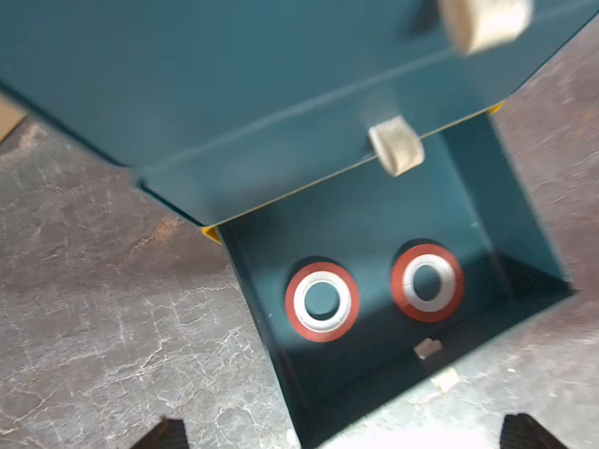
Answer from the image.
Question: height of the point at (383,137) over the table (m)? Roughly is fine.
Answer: 0.12 m

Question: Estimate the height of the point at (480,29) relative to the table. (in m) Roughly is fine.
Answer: 0.19 m

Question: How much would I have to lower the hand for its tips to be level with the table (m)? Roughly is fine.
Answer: 0.15 m

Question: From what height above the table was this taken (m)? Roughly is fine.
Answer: 0.25 m

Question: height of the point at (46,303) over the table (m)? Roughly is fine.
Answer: 0.00 m

